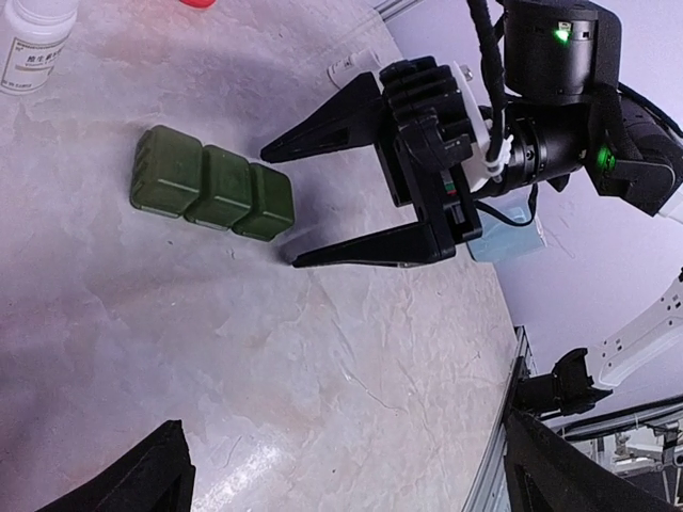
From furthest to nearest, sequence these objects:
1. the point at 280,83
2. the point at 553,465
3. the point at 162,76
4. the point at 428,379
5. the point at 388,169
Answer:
the point at 428,379
the point at 280,83
the point at 388,169
the point at 162,76
the point at 553,465

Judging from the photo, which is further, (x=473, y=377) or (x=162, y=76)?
(x=473, y=377)

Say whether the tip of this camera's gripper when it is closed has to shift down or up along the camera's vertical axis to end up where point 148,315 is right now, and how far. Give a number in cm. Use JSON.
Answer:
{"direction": "up", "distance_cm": 2.6}

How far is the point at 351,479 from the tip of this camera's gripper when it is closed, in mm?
141

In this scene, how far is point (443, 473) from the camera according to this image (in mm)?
293

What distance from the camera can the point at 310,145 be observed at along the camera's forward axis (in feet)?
0.713

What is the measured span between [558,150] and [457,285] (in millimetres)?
274

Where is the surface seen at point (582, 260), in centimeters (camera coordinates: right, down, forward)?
(46.6, 0.8, 63.4)

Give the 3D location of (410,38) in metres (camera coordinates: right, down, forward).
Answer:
(0.144, -0.466, 0.708)

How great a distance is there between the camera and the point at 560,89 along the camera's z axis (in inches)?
6.76

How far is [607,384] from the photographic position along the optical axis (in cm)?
41.8

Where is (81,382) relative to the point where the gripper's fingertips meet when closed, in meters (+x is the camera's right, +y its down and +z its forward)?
(-0.098, -0.004, 0.017)

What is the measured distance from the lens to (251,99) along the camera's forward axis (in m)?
0.245

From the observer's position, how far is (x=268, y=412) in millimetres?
178

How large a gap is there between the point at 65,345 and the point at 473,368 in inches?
16.38

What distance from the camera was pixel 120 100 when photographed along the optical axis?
0.159 meters

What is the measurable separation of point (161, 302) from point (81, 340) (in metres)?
0.042

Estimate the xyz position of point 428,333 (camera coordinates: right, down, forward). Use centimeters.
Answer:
(8.1, 7.3, 34.7)

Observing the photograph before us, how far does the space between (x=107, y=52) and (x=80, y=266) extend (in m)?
0.121

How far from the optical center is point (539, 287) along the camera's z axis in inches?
27.13

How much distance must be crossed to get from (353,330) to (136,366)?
154 millimetres

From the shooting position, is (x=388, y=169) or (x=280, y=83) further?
(x=280, y=83)

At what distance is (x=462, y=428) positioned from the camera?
35.0cm

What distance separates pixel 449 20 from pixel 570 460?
0.815 meters

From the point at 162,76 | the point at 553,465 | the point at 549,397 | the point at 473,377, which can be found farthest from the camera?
the point at 549,397

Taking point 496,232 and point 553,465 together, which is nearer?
point 553,465

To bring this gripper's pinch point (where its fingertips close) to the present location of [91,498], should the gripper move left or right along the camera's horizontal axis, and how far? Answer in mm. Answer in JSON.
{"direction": "left", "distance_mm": 52}
